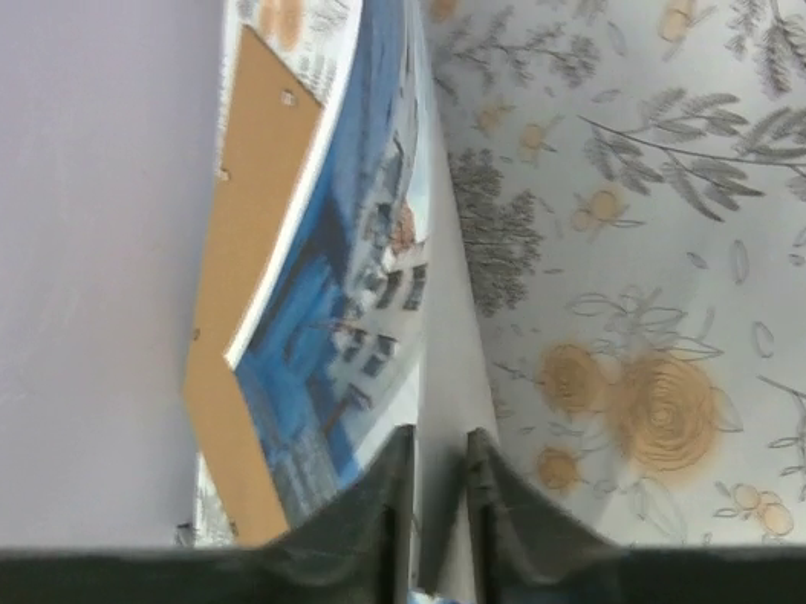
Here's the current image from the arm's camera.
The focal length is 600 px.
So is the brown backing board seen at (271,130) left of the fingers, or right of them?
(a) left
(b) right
(a)
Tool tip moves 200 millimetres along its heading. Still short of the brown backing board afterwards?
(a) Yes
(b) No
(a)
